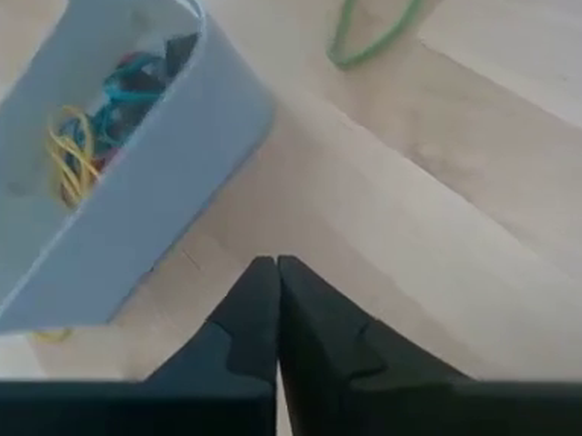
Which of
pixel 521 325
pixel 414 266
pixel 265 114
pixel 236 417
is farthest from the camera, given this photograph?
pixel 265 114

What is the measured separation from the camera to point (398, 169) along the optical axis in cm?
23.4

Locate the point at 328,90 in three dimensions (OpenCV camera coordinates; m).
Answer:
(0.019, -0.066, 0.257)

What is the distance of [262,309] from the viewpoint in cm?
7.9

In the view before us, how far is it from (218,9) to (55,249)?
0.594 feet

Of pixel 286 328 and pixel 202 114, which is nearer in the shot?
pixel 286 328

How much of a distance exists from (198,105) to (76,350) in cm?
17.7

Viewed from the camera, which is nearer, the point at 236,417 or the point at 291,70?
the point at 236,417

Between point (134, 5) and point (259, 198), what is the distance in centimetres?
14.9

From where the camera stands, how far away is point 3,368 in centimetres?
31.0

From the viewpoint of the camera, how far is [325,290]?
0.088 metres

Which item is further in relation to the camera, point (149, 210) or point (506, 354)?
point (149, 210)

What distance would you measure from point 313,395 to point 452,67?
0.196 m

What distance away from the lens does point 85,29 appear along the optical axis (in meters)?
0.285

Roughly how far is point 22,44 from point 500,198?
37.4 cm

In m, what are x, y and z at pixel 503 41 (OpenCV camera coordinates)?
(0.092, -0.077, 0.227)

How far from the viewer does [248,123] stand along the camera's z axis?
9.67 inches

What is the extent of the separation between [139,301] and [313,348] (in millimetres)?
224

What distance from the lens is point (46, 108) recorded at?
11.82 inches

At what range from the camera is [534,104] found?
217 millimetres

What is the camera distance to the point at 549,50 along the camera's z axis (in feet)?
0.717

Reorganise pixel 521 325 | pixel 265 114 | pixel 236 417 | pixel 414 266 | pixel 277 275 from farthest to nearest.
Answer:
pixel 265 114 > pixel 414 266 > pixel 521 325 > pixel 277 275 > pixel 236 417

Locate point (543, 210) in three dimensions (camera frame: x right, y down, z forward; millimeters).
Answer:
(98, -3, 208)
